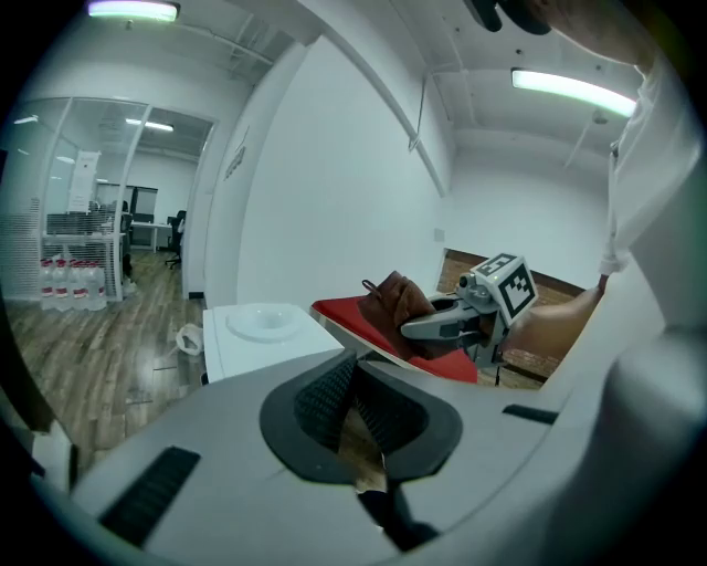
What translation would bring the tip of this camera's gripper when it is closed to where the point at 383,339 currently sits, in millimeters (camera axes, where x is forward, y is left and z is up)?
(532, -113, -197)

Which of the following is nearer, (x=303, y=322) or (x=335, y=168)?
(x=303, y=322)

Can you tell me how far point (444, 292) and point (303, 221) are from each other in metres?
2.295

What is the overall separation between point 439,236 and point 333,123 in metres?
1.999

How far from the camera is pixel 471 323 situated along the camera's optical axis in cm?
18.4

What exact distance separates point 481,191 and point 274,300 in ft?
8.931

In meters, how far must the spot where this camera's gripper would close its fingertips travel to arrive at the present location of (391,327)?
0.126

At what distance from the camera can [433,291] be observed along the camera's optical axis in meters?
2.362

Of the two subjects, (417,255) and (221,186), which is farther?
(417,255)

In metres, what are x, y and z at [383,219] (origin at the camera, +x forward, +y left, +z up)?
(1.133, -0.212, 0.412)

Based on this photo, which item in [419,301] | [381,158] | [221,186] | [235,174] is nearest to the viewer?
[419,301]

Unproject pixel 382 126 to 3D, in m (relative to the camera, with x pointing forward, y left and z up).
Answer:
(0.851, -0.186, 0.976)

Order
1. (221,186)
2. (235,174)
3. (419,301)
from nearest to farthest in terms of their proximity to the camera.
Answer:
(419,301), (235,174), (221,186)

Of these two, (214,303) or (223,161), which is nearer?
(214,303)

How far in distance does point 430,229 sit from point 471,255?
758 mm

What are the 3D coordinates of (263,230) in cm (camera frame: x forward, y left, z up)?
(56.5, 33.5, 17.6)

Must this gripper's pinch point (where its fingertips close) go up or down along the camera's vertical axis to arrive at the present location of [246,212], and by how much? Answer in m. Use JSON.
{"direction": "up", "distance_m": 0.279}

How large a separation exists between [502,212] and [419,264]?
4.483 ft

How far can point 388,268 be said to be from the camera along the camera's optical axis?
1374mm

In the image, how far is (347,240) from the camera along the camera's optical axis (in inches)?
36.22

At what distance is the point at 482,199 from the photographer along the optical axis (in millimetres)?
1829

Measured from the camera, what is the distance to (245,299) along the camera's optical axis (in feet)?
1.901

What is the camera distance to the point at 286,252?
2.185ft

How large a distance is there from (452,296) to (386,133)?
1.186 metres

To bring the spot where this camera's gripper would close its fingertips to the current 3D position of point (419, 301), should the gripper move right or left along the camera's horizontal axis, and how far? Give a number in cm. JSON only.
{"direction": "right", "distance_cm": 8.0}

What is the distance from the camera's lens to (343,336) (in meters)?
1.025

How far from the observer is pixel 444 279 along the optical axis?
7.550 ft
